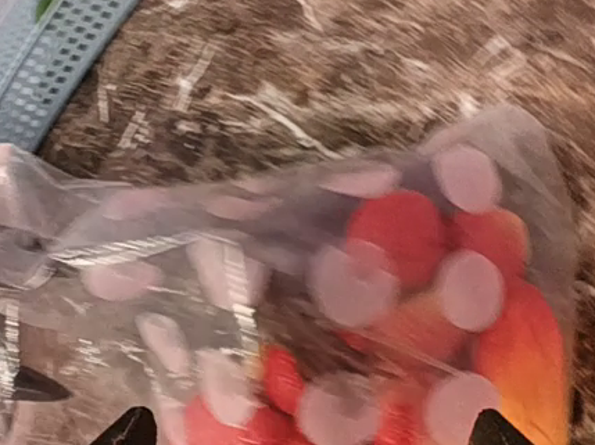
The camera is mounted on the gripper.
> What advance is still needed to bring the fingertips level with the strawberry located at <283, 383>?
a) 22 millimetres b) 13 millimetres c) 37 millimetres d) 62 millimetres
c) 37 millimetres
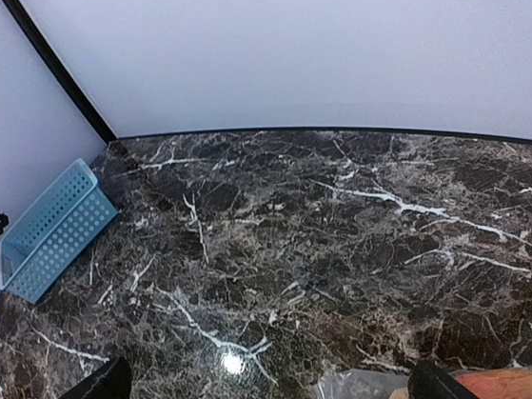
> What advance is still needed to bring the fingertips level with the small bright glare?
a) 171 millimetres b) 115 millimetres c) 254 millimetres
a) 171 millimetres
